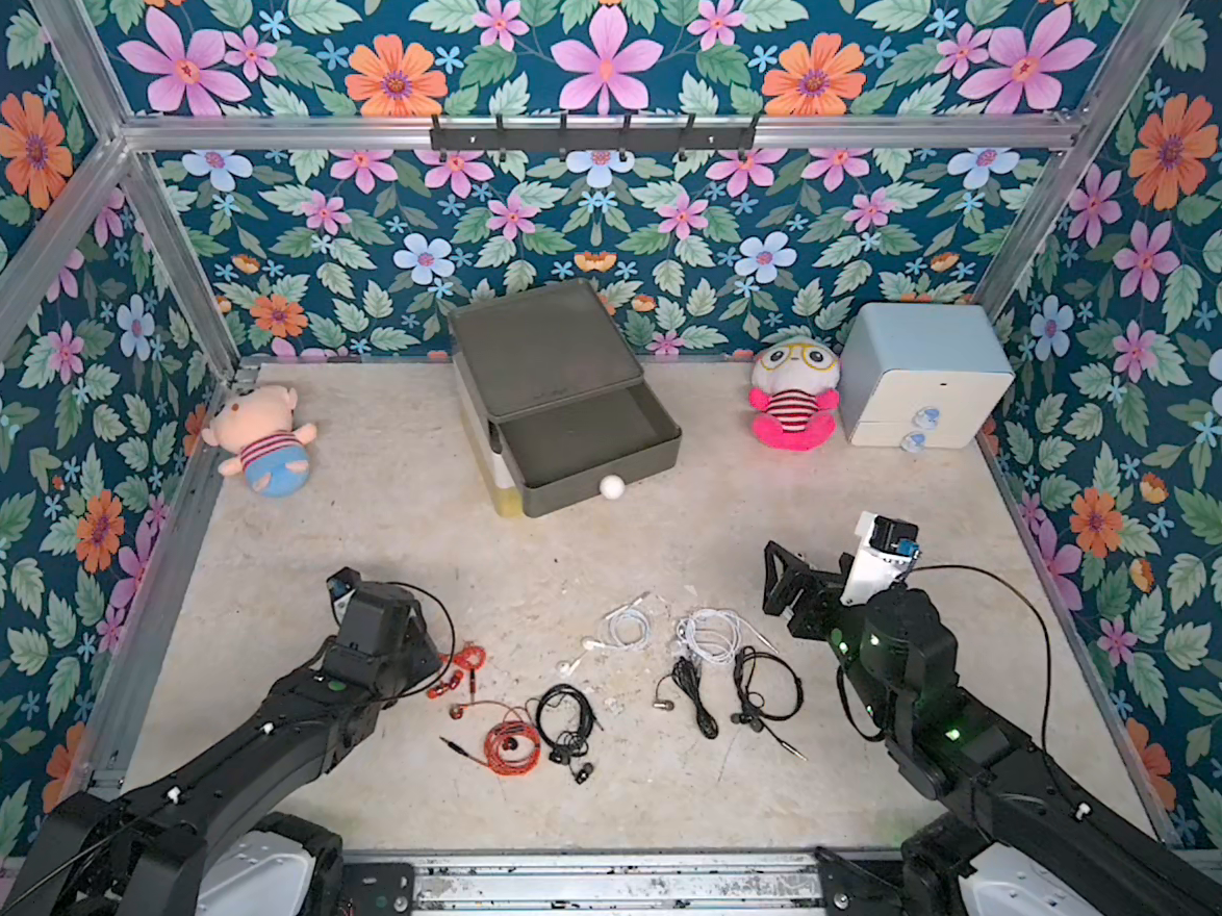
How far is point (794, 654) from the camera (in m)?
0.919
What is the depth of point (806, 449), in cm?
108.3
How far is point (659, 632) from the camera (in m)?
0.937
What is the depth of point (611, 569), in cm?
99.2
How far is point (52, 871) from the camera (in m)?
0.413
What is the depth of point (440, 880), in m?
0.772
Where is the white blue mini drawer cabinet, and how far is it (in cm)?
(912, 377), 100.8 cm
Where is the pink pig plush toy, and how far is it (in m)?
(254, 423), 1.057 m
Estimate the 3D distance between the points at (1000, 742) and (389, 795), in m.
0.594
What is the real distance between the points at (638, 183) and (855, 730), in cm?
71.2
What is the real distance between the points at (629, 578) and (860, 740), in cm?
35.7
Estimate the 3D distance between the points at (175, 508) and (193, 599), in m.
0.205
